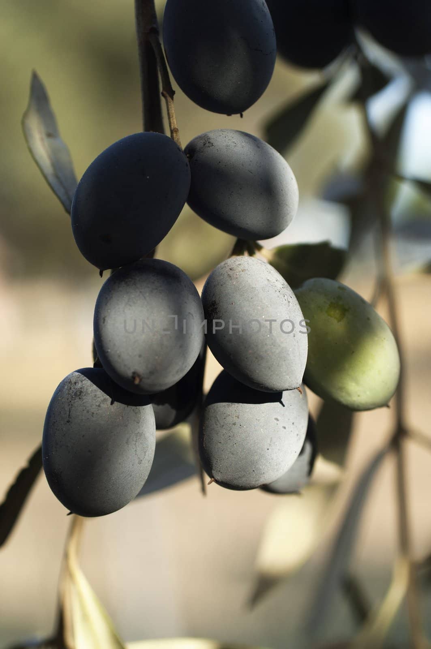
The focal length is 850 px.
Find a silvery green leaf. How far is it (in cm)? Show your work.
Location: (48, 144)
Edges: (33, 71), (69, 213)
Apparent span = sqrt((69 - 33)^2 + (213 - 71)^2) = 146 px
Actual span ≈ 2.5 cm
Depth = focal length * actual span / apparent span = 850 * 2.5 / 146 = 14.6 cm
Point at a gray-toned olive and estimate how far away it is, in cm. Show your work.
Location: (95, 444)
Edges: (89, 367), (102, 515)
Apparent span = sqrt((102 - 89)^2 + (515 - 367)^2) = 149 px
Actual span ≈ 2.1 cm
Depth = focal length * actual span / apparent span = 850 * 2.1 / 149 = 12.0 cm
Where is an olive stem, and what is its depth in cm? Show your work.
Location: (166, 83)
Edges: (153, 27), (180, 147)
Apparent span = sqrt((180 - 153)^2 + (147 - 27)^2) = 123 px
Actual span ≈ 1.8 cm
Depth = focal length * actual span / apparent span = 850 * 1.8 / 123 = 12.4 cm
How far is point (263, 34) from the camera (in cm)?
12.6
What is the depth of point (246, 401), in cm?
12.5
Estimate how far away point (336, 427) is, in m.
0.178
